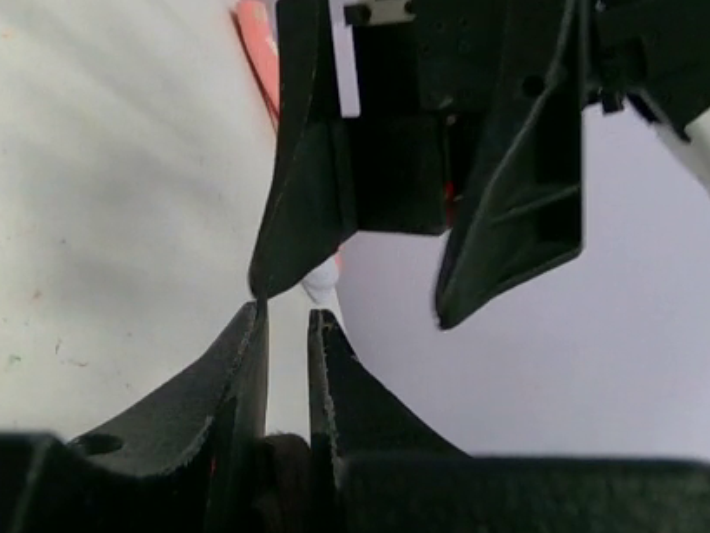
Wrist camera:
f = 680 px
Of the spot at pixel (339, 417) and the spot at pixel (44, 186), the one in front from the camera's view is the spot at pixel (339, 417).
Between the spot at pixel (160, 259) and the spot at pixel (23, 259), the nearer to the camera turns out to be the spot at pixel (23, 259).
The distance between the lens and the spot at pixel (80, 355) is 13.6 in.
